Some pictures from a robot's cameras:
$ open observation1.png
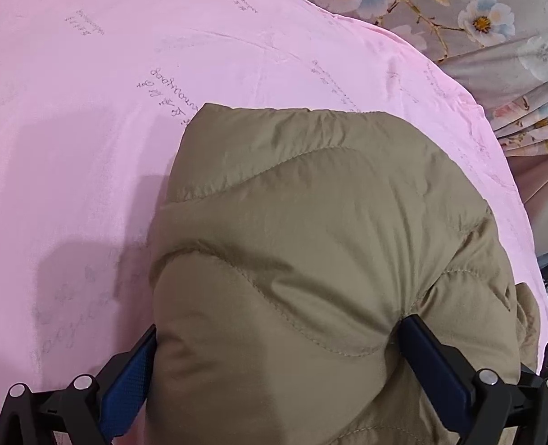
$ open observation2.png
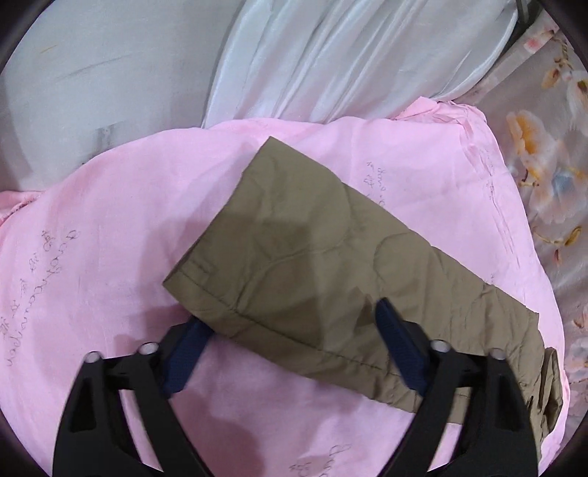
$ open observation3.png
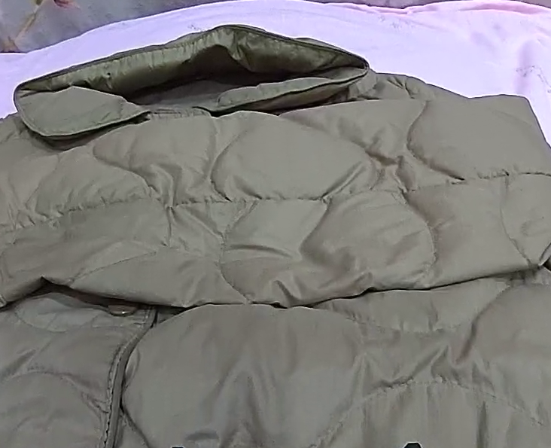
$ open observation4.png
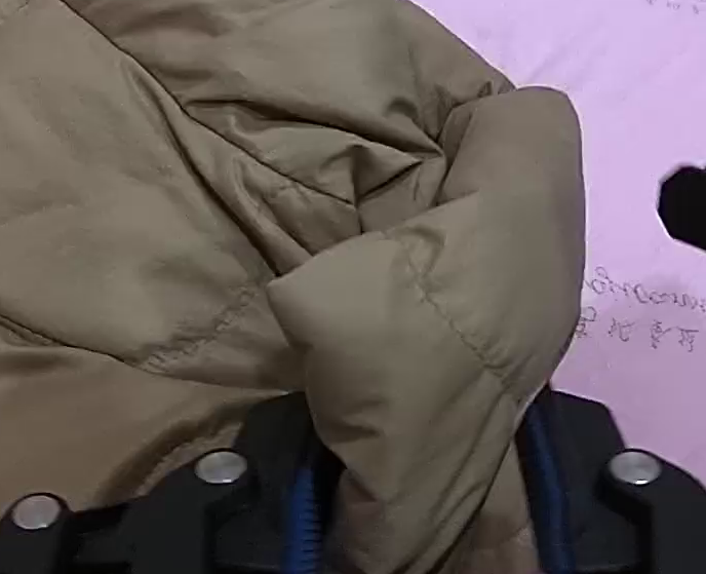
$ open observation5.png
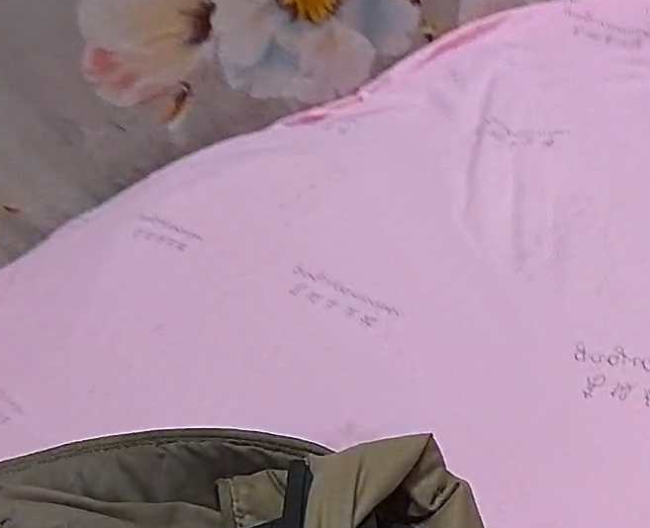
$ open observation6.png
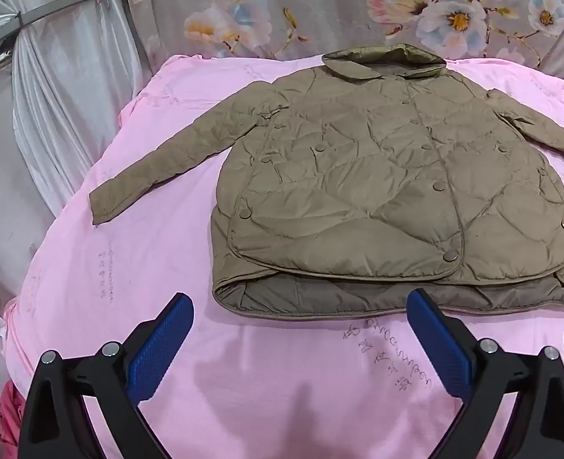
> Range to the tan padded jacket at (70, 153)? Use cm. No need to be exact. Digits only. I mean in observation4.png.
14
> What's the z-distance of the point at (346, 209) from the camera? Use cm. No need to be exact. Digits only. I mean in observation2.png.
15
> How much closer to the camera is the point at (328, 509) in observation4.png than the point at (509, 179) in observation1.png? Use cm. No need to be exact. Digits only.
50
